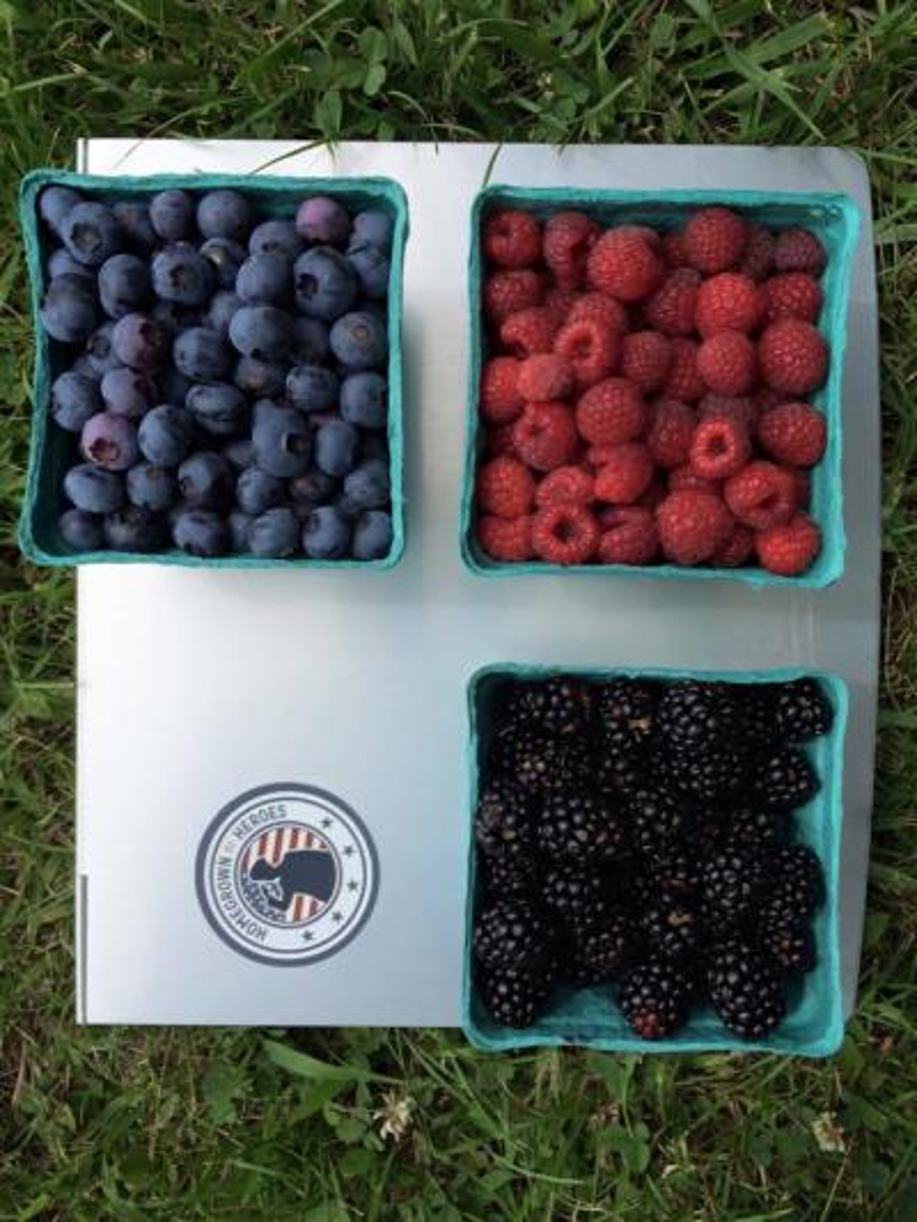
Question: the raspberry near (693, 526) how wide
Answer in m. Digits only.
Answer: 0.021

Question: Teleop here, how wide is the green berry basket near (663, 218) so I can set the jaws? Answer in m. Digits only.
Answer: 0.111

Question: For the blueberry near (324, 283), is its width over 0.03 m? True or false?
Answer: false

